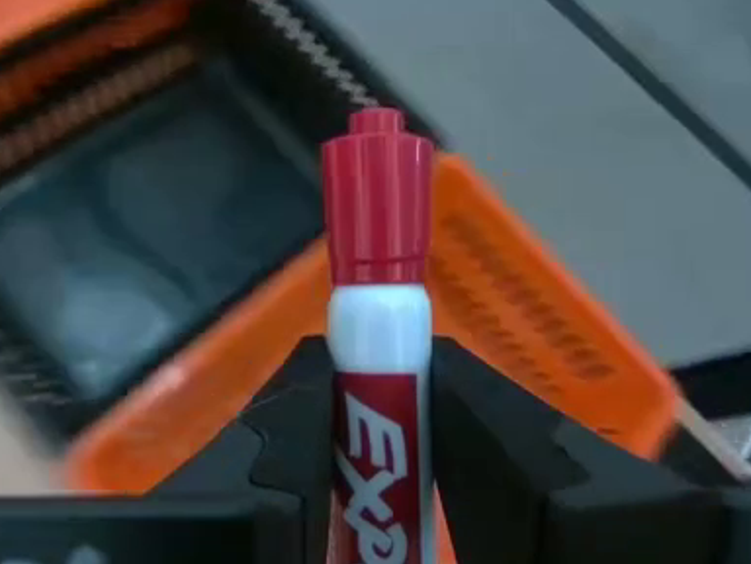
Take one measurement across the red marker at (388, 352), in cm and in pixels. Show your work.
Actual size: about 1.5 cm
Opposite edges: (331, 353), (430, 352)
Apparent size = sqrt((430 - 331)^2 + (353 - 352)^2) = 99 px
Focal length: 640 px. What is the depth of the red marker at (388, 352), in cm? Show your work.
Depth = focal length * actual size / apparent size = 640 * 1.5 / 99 = 9.7 cm
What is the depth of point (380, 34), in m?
1.41
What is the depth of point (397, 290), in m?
0.10
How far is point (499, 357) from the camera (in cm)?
24.5
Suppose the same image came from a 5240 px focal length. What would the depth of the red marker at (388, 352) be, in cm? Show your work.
Depth = focal length * actual size / apparent size = 5240 * 1.5 / 99 = 79.4 cm
